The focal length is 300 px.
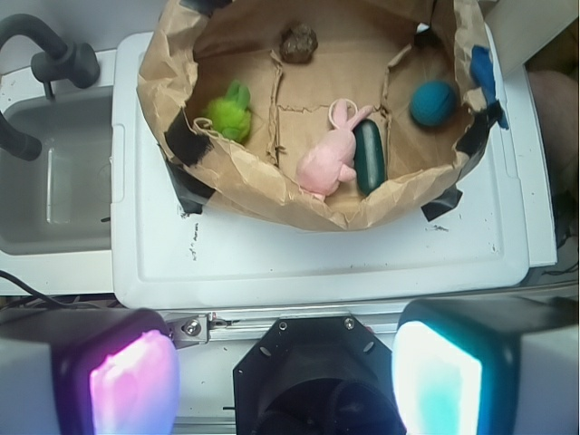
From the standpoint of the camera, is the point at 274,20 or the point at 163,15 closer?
the point at 163,15

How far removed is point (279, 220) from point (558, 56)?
56.2cm

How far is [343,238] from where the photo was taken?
10.98 inches

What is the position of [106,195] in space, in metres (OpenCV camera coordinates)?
(-0.206, -0.032, 0.357)

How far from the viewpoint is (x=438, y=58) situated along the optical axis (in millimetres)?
276

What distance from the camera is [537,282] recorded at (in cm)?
27.5

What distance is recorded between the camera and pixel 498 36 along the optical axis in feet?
0.913

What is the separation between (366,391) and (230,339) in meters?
0.133

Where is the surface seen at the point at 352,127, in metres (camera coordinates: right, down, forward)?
(0.068, -0.083, 0.261)

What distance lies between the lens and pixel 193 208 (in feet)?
0.922

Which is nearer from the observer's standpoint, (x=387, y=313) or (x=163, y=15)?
(x=163, y=15)

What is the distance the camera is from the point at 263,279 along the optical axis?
27.8cm

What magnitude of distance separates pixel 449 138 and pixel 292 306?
21.3 cm

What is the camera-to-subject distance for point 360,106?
0.287m

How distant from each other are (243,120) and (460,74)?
172 mm

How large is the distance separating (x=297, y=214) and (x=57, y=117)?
340mm

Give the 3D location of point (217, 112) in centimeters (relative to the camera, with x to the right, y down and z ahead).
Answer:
(-5.1, -9.7, 26.3)

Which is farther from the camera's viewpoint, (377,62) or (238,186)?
(377,62)

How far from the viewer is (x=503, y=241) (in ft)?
0.899

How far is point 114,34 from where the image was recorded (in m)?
0.303

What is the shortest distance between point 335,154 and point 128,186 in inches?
7.93
